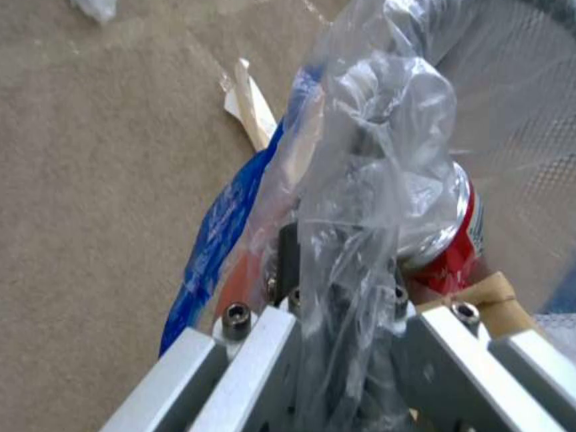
Query: farther from camera: point <57, 140> or point <492, 59>? Tell me briefly.
Result: Farther: point <57, 140>
Query: i need the depth for point <366, 180>
Tell me briefly.
Result: Maybe 0.100 m.
Query: Estimate how far from the lens point <516, 71> is. Tell me briefly.
Result: 0.144 m, roughly.
